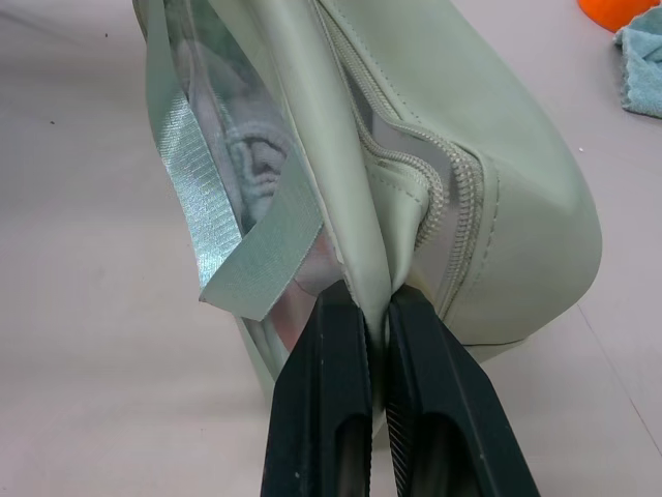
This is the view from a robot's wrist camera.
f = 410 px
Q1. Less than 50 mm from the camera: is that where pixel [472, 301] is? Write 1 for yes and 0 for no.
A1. 0

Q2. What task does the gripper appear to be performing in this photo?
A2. The gripper appears to be grasping a pale green bag in order to move or open it.

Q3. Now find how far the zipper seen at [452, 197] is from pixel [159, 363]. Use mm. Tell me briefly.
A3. Straight line: 168 mm.

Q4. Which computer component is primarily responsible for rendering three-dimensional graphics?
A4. The graphics processing unit

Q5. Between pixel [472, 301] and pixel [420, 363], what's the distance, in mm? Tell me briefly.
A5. ~41 mm

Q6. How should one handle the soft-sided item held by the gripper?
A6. Grip it firmly without pinching the zipper.

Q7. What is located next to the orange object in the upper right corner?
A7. A blue-green cloth

